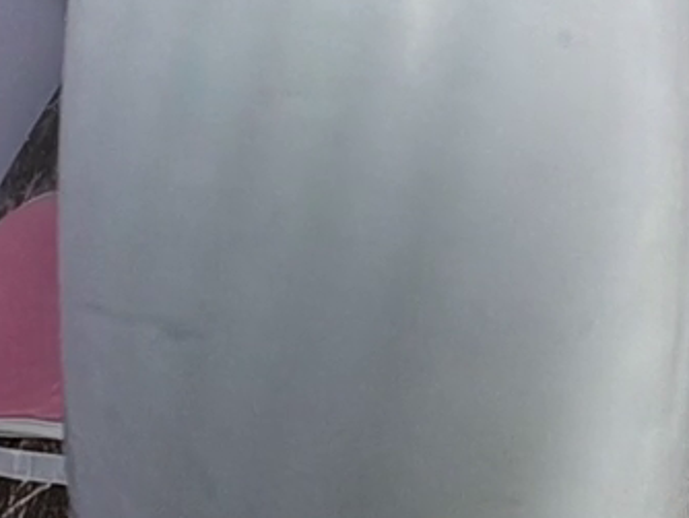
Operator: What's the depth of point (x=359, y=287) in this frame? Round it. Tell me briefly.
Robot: Measured from the camera, point (x=359, y=287) is 5 cm away.
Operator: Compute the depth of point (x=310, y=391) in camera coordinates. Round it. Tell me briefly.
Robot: The camera sees point (x=310, y=391) at a depth of 5 cm.
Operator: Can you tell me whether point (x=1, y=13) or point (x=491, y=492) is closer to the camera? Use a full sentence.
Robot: When point (x=1, y=13) and point (x=491, y=492) are compared by distance to the camera, the closer is point (x=491, y=492).
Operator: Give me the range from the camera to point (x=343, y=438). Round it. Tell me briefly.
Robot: The range from the camera to point (x=343, y=438) is 5 cm.
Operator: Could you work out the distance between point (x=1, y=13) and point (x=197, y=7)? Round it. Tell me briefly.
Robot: Between point (x=1, y=13) and point (x=197, y=7), the distance is 83 cm.
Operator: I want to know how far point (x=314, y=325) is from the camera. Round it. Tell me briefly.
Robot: The scene depth at point (x=314, y=325) is 5 cm.
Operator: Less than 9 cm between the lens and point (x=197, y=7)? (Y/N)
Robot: Y.
